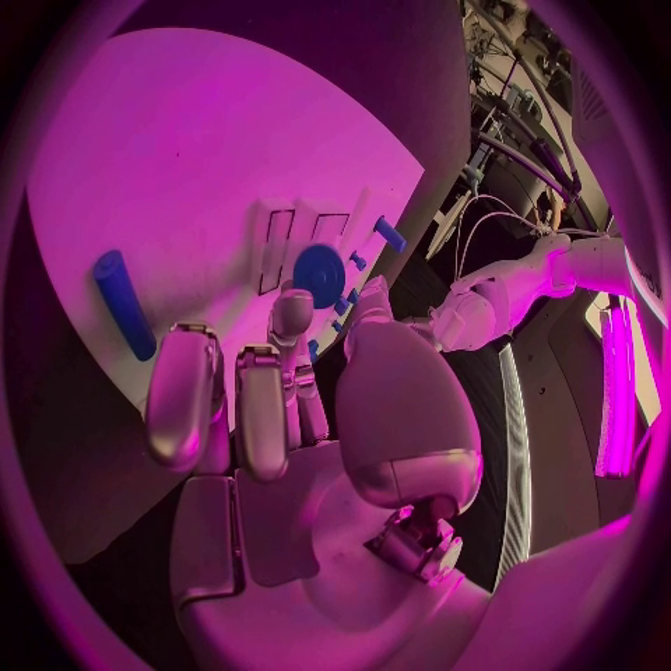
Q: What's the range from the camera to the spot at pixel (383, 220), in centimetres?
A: 21 cm
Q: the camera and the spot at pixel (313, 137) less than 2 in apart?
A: nope
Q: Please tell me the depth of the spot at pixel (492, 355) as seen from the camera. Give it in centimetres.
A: 233 cm
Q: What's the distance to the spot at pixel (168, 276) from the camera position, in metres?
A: 0.07 m
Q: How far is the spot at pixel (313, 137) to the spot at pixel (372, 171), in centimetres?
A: 9 cm
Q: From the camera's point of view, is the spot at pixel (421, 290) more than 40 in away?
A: yep
